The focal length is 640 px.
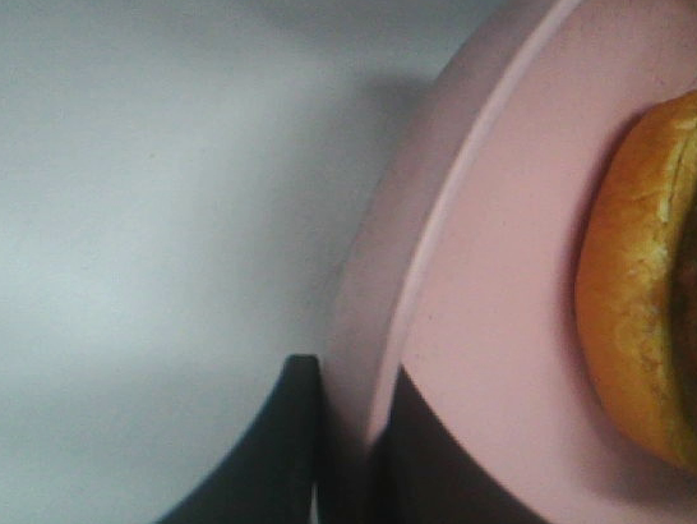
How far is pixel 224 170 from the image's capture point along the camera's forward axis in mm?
205

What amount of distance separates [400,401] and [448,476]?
0.065 ft

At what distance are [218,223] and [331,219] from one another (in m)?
0.044

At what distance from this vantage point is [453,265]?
134mm

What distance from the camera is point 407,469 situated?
81mm

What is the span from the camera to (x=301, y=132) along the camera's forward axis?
21.9 centimetres

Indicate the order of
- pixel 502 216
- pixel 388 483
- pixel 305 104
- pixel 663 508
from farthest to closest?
pixel 305 104 → pixel 663 508 → pixel 502 216 → pixel 388 483

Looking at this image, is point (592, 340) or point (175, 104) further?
point (175, 104)

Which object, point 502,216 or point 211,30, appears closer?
point 502,216

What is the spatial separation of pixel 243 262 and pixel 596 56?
0.125 m

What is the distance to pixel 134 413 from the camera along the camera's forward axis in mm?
202

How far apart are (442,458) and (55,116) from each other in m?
0.144

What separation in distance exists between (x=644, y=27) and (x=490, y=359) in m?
0.082

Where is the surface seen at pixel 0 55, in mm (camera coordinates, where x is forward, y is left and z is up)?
(164, 90, 54)

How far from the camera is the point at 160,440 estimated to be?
0.686 ft

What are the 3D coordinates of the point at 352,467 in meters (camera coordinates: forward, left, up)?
(0.091, -0.001, -0.029)

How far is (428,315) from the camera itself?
0.427 feet

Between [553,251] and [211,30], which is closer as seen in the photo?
[553,251]

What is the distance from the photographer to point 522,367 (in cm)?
14.9

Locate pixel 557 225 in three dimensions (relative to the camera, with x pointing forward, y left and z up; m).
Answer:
(0.151, -0.049, 0.009)

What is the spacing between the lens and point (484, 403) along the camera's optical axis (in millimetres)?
142

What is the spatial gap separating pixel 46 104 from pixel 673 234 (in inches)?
6.31

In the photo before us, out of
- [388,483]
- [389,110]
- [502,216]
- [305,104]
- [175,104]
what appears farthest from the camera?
[389,110]
